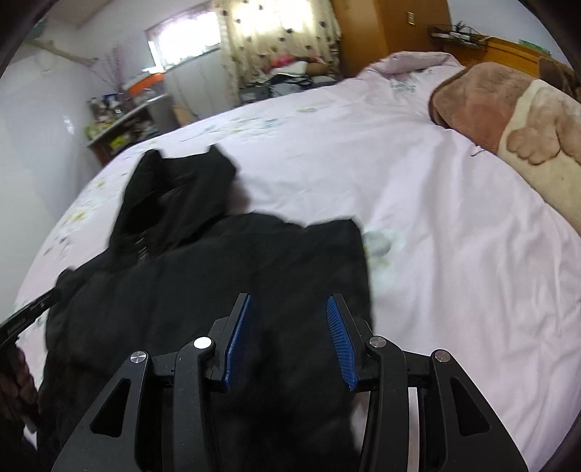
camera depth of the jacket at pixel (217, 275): 0.160 meters
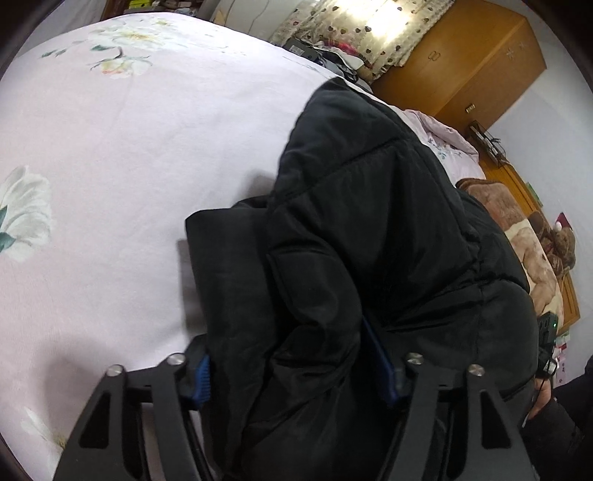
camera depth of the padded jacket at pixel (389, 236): 0.102 meters
